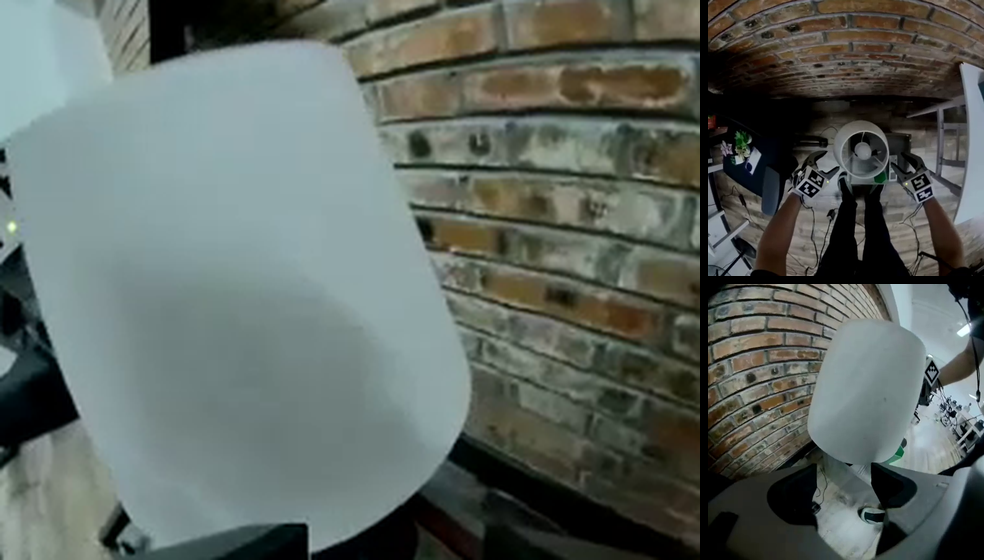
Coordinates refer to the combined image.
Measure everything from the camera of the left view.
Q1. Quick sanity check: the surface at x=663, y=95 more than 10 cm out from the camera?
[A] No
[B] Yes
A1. [B]

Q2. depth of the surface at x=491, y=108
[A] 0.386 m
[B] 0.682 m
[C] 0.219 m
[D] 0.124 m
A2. [A]

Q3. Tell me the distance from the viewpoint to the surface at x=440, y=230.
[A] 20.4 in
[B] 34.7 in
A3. [A]

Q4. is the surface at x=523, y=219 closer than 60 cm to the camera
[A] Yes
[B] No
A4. [A]

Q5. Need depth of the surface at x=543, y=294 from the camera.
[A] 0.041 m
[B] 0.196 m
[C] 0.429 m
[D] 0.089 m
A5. [C]

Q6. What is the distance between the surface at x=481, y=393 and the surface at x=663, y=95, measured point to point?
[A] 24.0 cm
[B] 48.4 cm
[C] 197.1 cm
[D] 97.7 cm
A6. [B]

